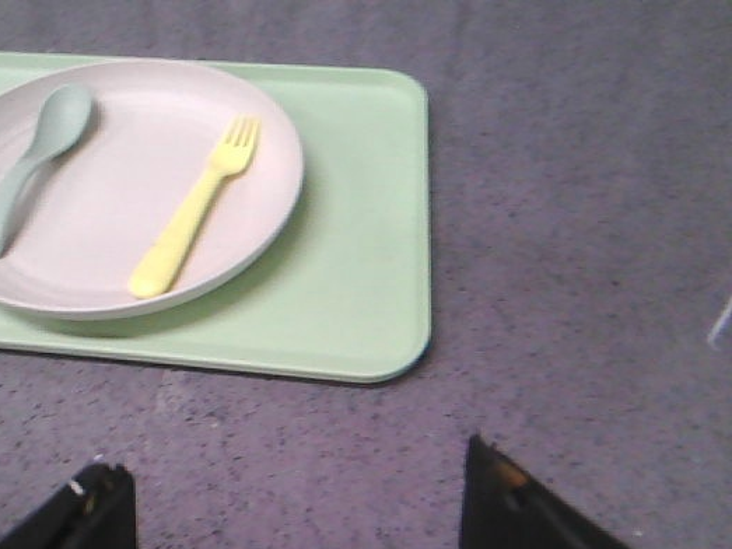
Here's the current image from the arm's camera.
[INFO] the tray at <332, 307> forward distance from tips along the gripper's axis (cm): 24.7
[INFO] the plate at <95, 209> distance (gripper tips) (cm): 34.0
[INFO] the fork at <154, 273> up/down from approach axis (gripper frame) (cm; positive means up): -3.6
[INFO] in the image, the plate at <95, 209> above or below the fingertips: above
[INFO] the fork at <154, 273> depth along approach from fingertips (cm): 25.8
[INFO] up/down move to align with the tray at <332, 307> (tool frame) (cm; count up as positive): -5.1
